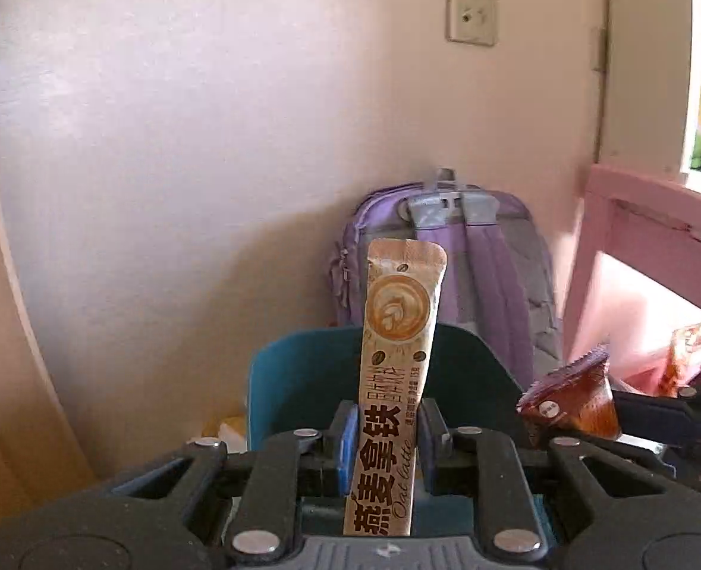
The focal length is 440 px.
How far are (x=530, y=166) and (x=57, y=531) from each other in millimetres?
752

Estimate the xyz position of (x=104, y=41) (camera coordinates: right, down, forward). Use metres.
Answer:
(-0.326, -0.320, 0.455)

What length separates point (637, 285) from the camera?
34.22 inches

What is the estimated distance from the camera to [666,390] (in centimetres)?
86.5

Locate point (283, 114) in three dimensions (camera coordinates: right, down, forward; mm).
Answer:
(-91, -228, 563)

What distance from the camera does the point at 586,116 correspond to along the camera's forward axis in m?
0.662

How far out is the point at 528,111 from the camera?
0.637m

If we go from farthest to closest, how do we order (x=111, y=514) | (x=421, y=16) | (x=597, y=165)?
(x=597, y=165) → (x=421, y=16) → (x=111, y=514)

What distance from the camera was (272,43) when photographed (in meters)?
0.519

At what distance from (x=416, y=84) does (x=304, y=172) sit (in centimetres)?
20.3

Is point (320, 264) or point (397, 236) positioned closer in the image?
point (397, 236)

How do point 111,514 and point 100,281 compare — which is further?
point 100,281

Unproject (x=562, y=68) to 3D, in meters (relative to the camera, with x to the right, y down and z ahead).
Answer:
(0.343, -0.365, 0.616)

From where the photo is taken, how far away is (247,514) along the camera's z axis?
2.55 inches

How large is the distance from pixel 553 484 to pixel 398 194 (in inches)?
21.43

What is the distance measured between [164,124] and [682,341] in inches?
44.58

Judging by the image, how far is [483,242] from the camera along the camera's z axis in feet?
1.926

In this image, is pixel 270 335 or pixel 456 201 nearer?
pixel 456 201

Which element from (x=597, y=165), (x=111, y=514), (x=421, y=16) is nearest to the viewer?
(x=111, y=514)

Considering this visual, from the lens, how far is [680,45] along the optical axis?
454mm

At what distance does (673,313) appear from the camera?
95.0 cm

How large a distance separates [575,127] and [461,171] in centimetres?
23.8

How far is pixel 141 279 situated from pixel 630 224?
30.44 inches
